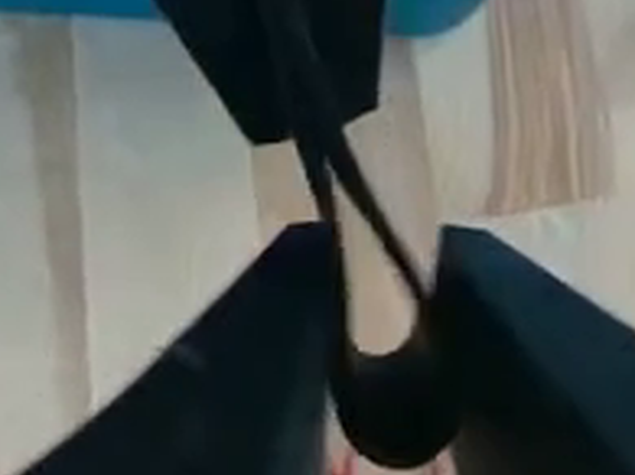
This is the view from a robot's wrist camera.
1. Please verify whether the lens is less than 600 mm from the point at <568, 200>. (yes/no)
yes
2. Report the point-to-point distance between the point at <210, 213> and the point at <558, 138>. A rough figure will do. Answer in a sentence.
The 3D distance between the point at <210, 213> and the point at <558, 138> comes to 86 mm.
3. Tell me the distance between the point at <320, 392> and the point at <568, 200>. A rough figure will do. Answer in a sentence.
distance from the point at <320, 392> to the point at <568, 200> is roughly 181 mm
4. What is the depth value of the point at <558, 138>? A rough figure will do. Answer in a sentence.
Seen from the camera, the point at <558, 138> lies at a depth of 254 mm.
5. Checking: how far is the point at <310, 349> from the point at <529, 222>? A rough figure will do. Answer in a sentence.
The distance from the point at <310, 349> to the point at <529, 222> is 179 mm.
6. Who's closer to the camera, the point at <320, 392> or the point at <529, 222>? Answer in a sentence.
Of the point at <320, 392> and the point at <529, 222>, nearest the camera position is the point at <320, 392>.
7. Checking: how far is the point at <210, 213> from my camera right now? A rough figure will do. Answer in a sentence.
Looking through the camera, the point at <210, 213> is about 259 mm away.
